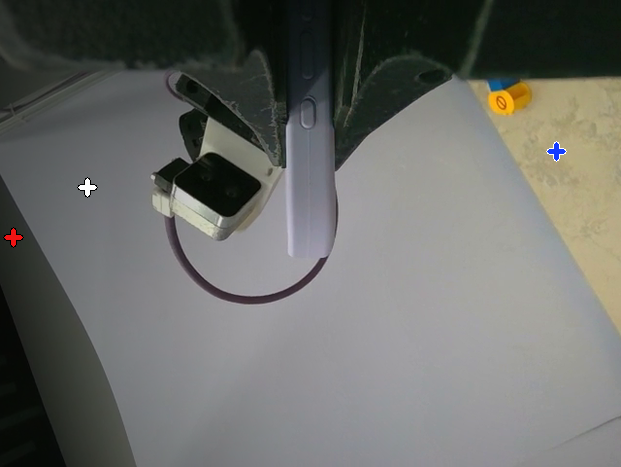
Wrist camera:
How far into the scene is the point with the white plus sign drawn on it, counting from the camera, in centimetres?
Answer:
83.0
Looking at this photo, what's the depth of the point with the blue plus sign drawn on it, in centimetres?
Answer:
67.5
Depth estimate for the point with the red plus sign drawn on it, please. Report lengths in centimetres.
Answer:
223.6
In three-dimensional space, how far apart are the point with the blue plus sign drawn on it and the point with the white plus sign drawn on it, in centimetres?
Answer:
86.1
